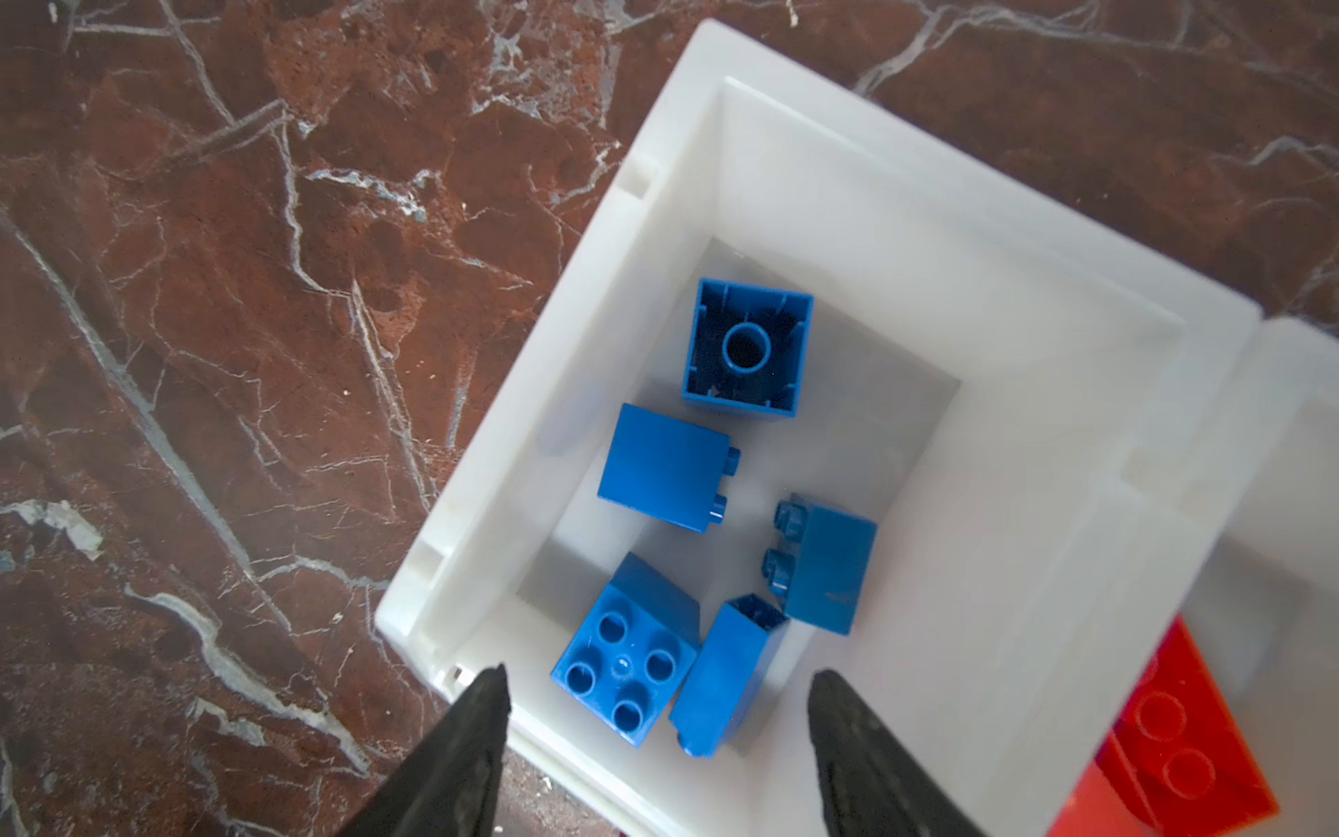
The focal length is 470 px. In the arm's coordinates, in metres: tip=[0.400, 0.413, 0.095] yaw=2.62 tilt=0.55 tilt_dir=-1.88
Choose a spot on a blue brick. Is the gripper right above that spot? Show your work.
Blue brick: at (750, 323)
Where the gripper would land: (666, 617)
Gap right in the image ~ 0.024 m
Gap up in the image ~ 0.078 m
Image right, in the arm's axes = (cos(yaw), sin(yaw)) = (cos(2.62), sin(2.62)) = (-0.867, 0.498)
Image up, in the arm's axes = (-sin(yaw), cos(yaw)) = (-0.498, -0.867)
Move = gap right * image right + gap up * image up = 0.024 * (-0.867, 0.498) + 0.078 * (-0.498, -0.867) = (-0.060, -0.056) m
Target = tip + move = (0.400, 0.413) + (-0.060, -0.056) = (0.340, 0.357) m
Distance to move = sqrt((-0.060)**2 + (-0.056)**2) = 0.082 m
Lined up (within 0.02 m)? 0.082 >= 0.02, so no
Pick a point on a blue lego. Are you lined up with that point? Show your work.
Blue lego: at (625, 664)
Where the gripper would land: (666, 617)
Gap right in the image ~ -0.011 m
Gap up in the image ~ -0.011 m
Image right, in the arm's axes = (cos(yaw), sin(yaw)) = (cos(2.62), sin(2.62)) = (-0.867, 0.498)
Image up, in the arm's axes = (-sin(yaw), cos(yaw)) = (-0.498, -0.867)
Move = gap right * image right + gap up * image up = -0.011 * (-0.867, 0.498) + (-0.011) * (-0.498, -0.867) = (0.015, 0.004) m
Target = tip + move = (0.400, 0.413) + (0.015, 0.004) = (0.415, 0.417) m
Distance to move = sqrt(0.015**2 + 0.004**2) = 0.016 m
Lined up (within 0.02 m)? 0.016 < 0.02, so yes
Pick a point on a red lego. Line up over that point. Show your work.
Red lego: at (1174, 757)
Where the gripper would land: (666, 617)
Gap right in the image ~ 0.143 m
Gap up in the image ~ -0.036 m
Image right, in the arm's axes = (cos(yaw), sin(yaw)) = (cos(2.62), sin(2.62)) = (-0.867, 0.498)
Image up, in the arm's axes = (-sin(yaw), cos(yaw)) = (-0.498, -0.867)
Move = gap right * image right + gap up * image up = 0.143 * (-0.867, 0.498) + (-0.036) * (-0.498, -0.867) = (-0.106, 0.102) m
Target = tip + move = (0.400, 0.413) + (-0.106, 0.102) = (0.294, 0.515) m
Distance to move = sqrt((-0.106)**2 + 0.102**2) = 0.147 m
Lined up to begin with (within 0.02 m)? 0.147 >= 0.02, so no
